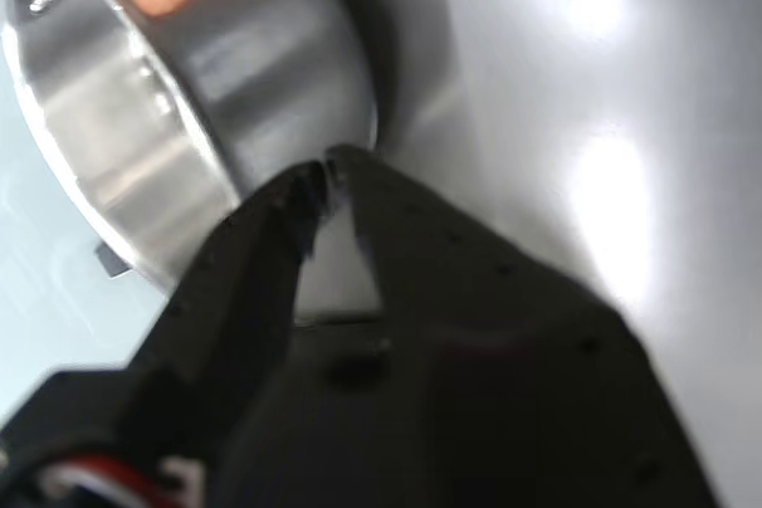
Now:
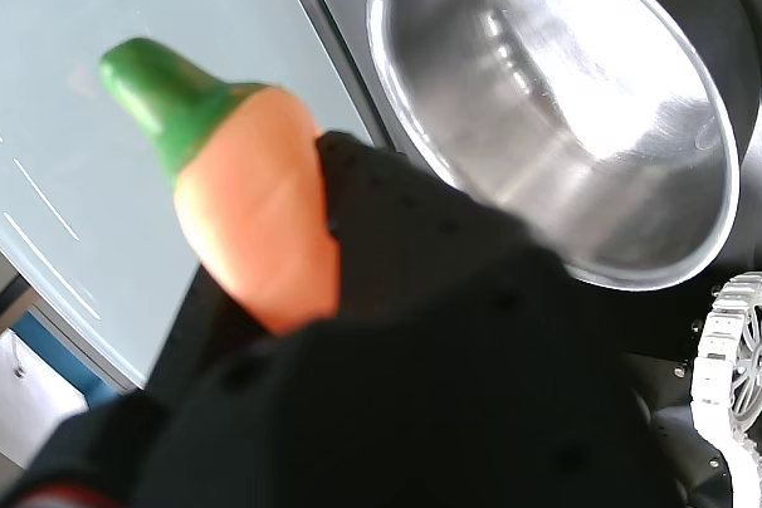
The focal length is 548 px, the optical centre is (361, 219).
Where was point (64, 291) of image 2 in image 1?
out of view
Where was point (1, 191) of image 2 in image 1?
out of view
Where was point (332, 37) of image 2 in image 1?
hidden
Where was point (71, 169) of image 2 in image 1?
out of view
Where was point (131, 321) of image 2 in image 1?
out of view
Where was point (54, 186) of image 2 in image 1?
out of view
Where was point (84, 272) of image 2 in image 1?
out of view
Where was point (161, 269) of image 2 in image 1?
out of view
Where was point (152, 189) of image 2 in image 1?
out of view
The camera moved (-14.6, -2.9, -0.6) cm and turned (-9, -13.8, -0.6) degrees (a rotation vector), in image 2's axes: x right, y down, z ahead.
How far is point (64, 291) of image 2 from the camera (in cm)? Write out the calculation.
Match in image 1: out of view, so can't triangulate
Depth: about 44.8 cm
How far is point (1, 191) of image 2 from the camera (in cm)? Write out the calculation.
Match in image 1: out of view, so can't triangulate
Depth: about 38.7 cm
